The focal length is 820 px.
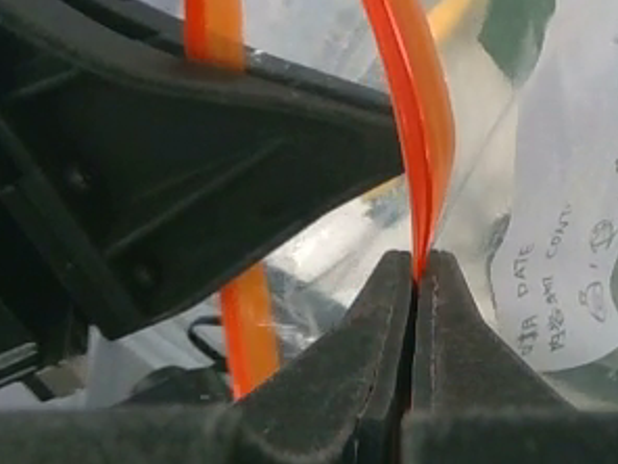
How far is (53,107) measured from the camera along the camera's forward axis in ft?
0.569

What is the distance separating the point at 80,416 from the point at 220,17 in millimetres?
158

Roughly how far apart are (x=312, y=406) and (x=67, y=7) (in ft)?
0.393

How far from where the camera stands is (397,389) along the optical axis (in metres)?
0.090

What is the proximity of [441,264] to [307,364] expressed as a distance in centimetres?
4.4

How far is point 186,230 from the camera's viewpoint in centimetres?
19.9

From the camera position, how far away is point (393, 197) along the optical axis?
497mm

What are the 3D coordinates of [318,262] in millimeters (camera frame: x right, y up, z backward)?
(7, -19, -544)

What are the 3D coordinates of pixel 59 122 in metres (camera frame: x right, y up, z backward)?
(-0.050, 0.023, -0.175)

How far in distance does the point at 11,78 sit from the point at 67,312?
2.10 inches

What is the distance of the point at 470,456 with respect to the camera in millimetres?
33

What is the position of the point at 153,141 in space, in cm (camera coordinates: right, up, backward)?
(-3.3, 2.0, -18.3)

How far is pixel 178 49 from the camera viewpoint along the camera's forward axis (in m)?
0.190

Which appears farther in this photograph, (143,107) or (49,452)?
(143,107)

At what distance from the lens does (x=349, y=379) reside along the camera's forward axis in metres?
0.091

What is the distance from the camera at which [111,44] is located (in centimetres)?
17.3

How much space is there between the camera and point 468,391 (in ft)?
0.277

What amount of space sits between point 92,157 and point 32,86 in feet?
0.065
